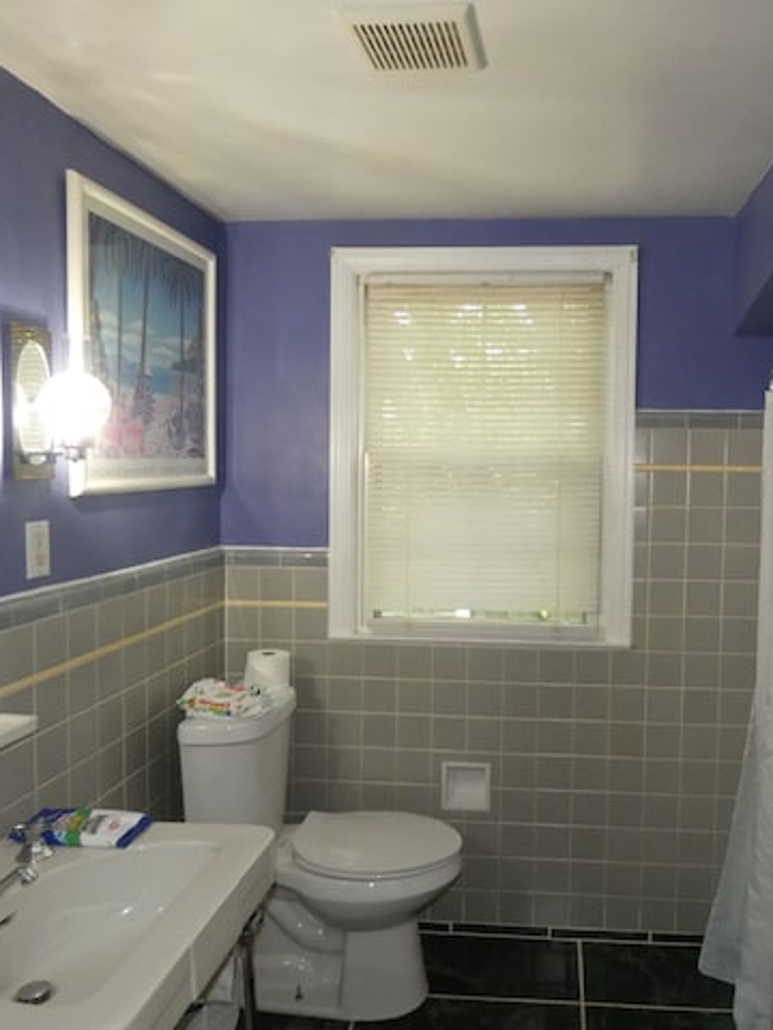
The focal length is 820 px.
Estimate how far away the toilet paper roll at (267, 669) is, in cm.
249.8
